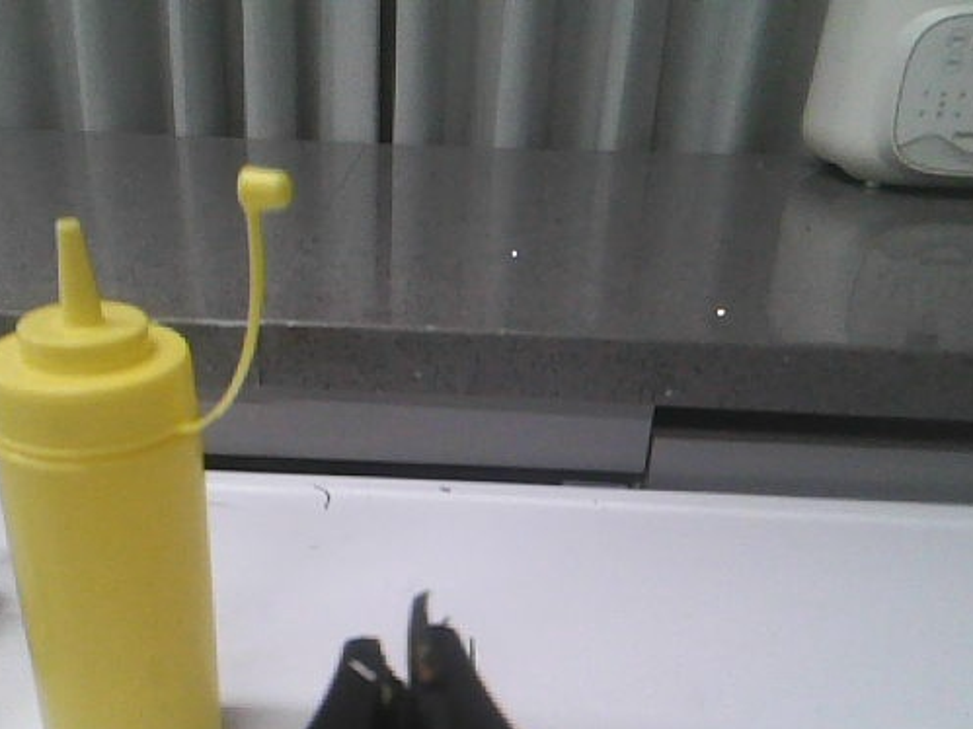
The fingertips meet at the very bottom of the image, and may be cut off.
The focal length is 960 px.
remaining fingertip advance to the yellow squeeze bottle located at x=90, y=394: 0.160 m
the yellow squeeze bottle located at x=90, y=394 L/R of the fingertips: left
